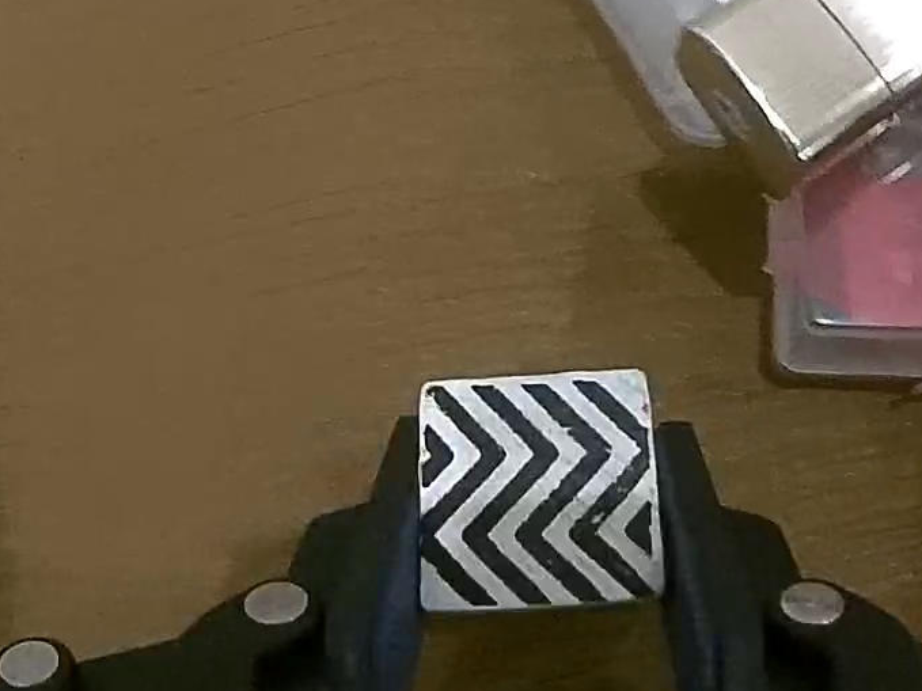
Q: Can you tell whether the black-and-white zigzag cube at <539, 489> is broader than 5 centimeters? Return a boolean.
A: false
